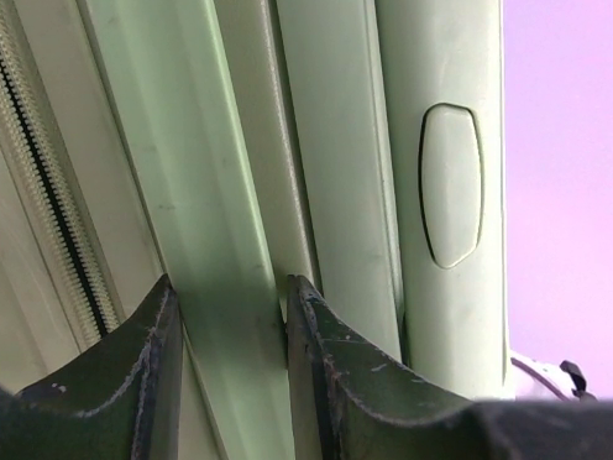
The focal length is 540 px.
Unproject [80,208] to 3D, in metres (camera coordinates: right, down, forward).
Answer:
(-0.064, -0.006, 0.145)

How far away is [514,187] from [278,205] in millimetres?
860

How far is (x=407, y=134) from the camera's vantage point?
134 millimetres

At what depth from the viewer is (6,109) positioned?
134 mm

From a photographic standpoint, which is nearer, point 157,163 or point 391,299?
point 157,163

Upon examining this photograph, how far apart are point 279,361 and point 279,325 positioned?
0.011 m

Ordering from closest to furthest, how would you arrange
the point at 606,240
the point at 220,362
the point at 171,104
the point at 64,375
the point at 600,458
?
the point at 600,458 → the point at 64,375 → the point at 171,104 → the point at 220,362 → the point at 606,240

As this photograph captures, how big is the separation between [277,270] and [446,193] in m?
0.047

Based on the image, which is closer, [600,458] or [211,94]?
[600,458]

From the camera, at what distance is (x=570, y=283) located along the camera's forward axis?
93.1 cm

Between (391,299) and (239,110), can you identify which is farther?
(391,299)

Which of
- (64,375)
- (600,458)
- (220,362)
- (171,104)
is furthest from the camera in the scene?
(220,362)

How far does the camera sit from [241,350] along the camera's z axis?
0.456 feet

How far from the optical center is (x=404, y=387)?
0.073m

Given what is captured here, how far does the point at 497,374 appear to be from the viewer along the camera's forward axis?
16.7 centimetres

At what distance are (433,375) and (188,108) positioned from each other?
0.103 metres

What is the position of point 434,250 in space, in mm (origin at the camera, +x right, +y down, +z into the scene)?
(33, 5, 146)

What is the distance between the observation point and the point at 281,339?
0.457 feet

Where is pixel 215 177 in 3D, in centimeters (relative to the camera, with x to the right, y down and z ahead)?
(-2.1, -1.2, 12.1)

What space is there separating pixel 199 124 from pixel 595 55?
0.879 metres

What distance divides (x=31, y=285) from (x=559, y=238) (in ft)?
2.963

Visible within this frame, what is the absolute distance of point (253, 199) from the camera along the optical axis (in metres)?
0.128

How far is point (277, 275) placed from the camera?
5.52 inches
